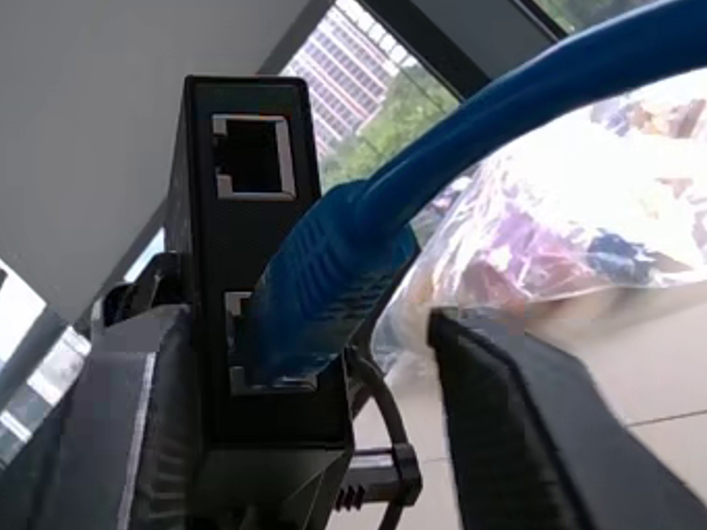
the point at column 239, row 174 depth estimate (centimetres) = 12.5
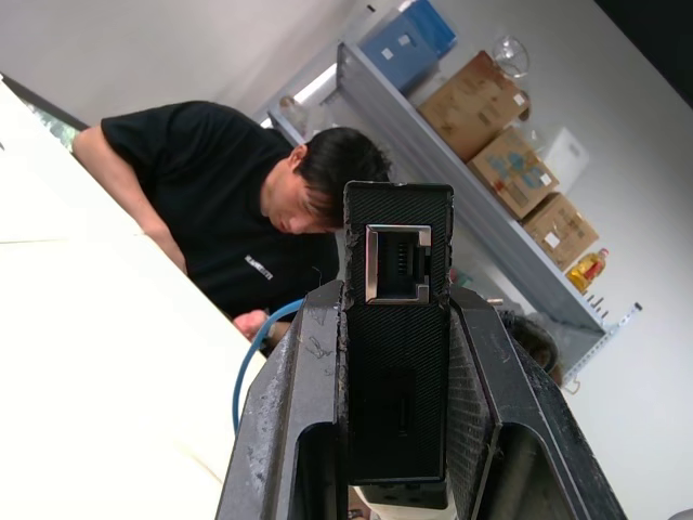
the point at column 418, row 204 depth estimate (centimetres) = 8.9
